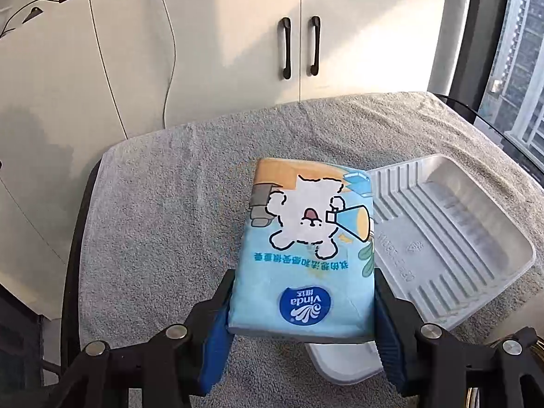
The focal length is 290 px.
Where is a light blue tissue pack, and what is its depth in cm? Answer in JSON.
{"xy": [307, 250], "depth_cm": 10.2}
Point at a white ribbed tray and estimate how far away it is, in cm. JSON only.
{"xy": [453, 231], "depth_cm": 30.2}
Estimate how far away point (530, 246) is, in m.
0.248
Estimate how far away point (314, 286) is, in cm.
9.6
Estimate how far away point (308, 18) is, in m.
0.475
